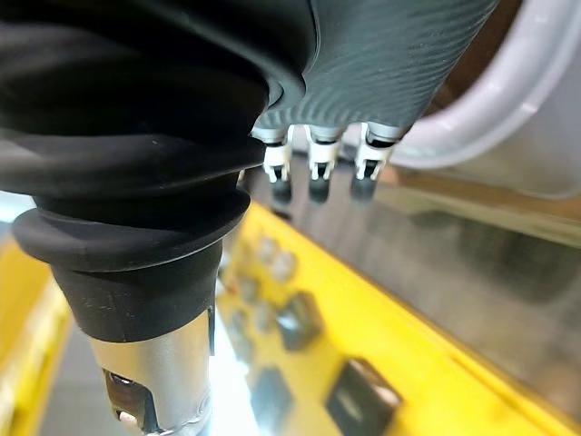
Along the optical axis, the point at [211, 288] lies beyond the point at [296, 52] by 2.6 centimeters.
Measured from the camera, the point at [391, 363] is 48.5 centimeters away.
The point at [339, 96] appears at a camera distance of 9.0 centimeters.
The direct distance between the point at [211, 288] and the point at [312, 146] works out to 10.6 centimeters.
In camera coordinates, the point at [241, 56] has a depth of 5.4 centimeters.
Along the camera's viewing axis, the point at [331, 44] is 6.7 centimeters out.
